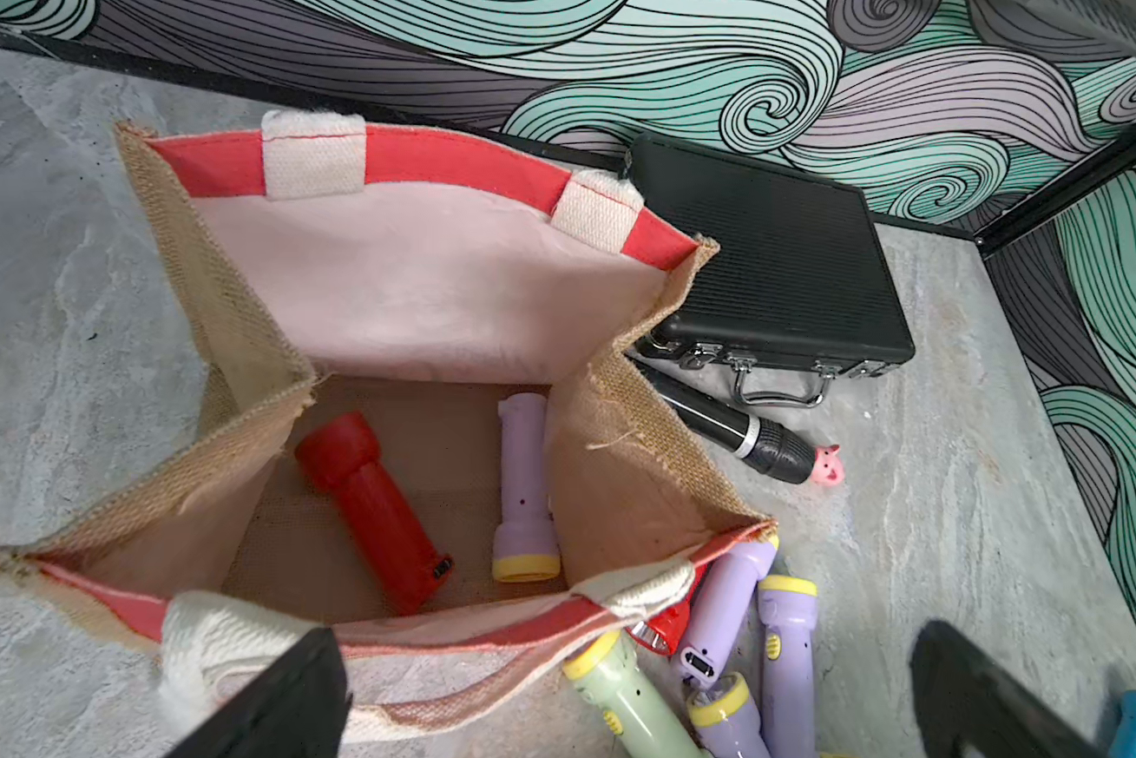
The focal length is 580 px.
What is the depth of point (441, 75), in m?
0.542
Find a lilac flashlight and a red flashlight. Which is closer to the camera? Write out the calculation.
Lilac flashlight: pixel (785, 595), depth ≈ 45.5 cm
Red flashlight: pixel (339, 454), depth ≈ 36.5 cm
Comparison: 36.5 < 45.5
Closer: red flashlight
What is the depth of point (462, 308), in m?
0.364
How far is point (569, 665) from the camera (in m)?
0.390
